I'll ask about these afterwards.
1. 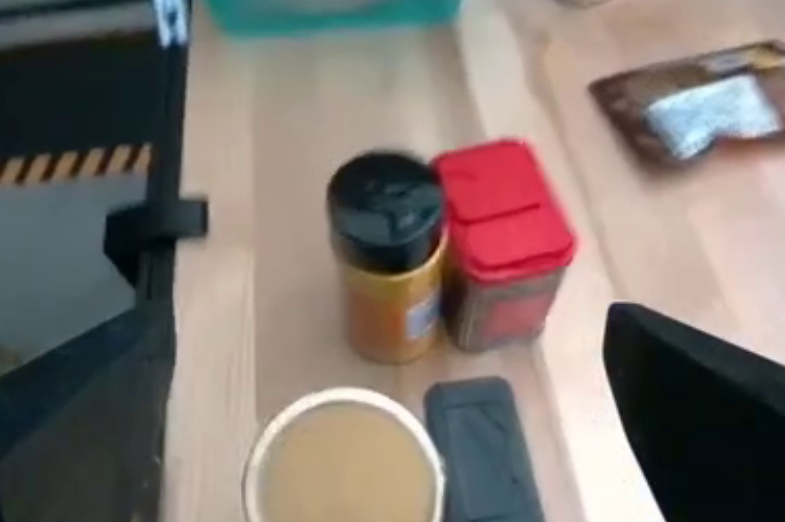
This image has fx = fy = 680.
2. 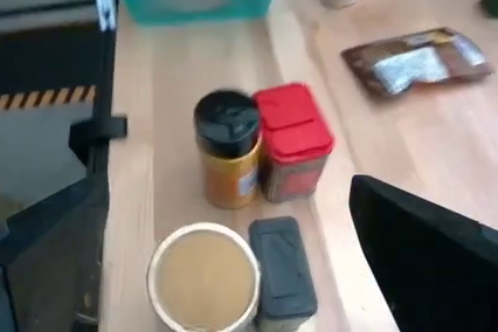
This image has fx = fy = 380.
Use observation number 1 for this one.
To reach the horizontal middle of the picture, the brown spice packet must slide left.
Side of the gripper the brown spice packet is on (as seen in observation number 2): right
